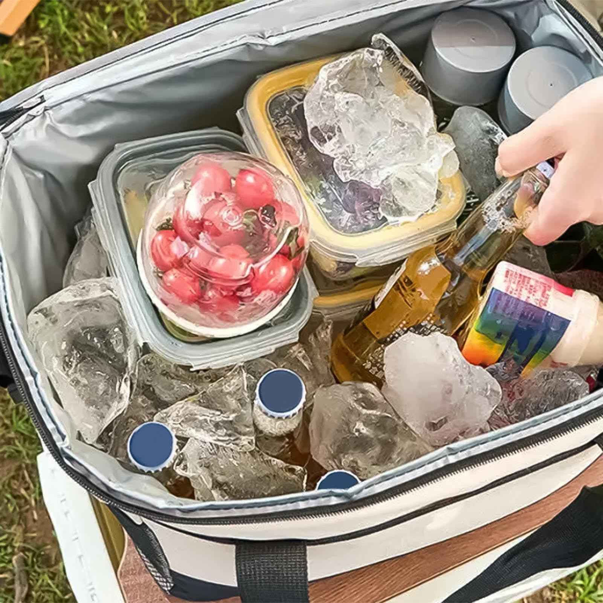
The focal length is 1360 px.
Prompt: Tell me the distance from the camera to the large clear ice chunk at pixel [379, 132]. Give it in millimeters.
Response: around 978 millimetres

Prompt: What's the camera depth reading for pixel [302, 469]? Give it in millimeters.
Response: around 935 millimetres

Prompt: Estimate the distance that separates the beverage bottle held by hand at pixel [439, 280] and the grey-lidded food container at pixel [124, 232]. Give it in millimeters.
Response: around 225 millimetres

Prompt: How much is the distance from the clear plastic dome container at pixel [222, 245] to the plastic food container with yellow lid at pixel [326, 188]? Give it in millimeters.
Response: around 103 millimetres

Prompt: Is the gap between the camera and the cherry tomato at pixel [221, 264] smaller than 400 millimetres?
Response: nope

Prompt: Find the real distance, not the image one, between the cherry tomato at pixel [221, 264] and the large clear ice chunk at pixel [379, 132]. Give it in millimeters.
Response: around 162 millimetres

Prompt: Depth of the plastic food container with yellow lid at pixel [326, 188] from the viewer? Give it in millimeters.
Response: around 977 millimetres

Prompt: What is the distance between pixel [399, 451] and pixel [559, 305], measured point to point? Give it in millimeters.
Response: around 149 millimetres

